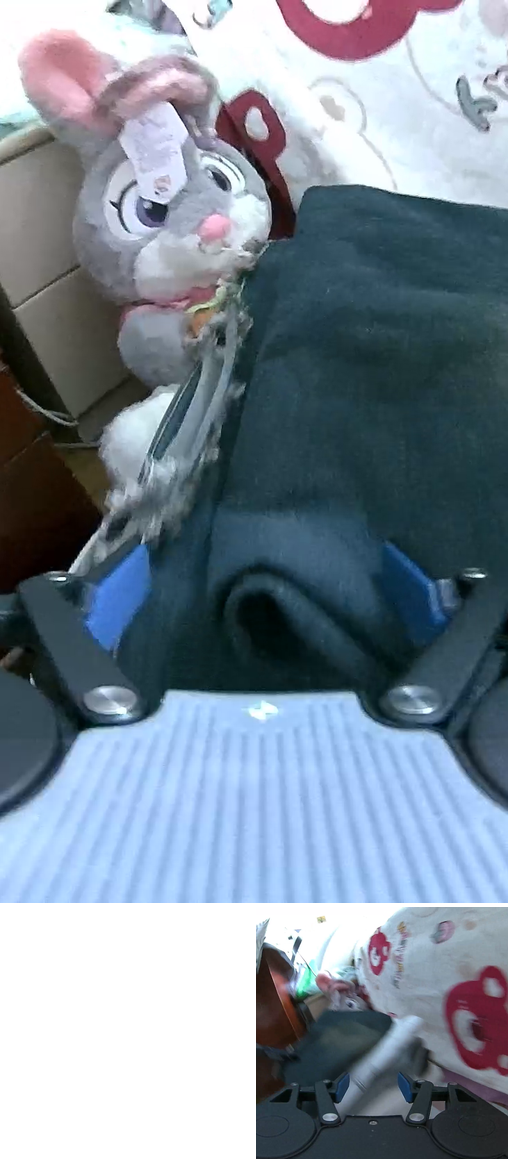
Query: The printed sheet near <463, 984> and point <466, 1038>: which one is nearer to the camera?
Result: the printed sheet near <463, 984>
Query: What's the distance to point <264, 1017> from the camera position?
Result: approx. 40 centimeters
Query: how far between the printed sheet near <463, 984> and point <459, 1003>
Result: approx. 5 centimeters
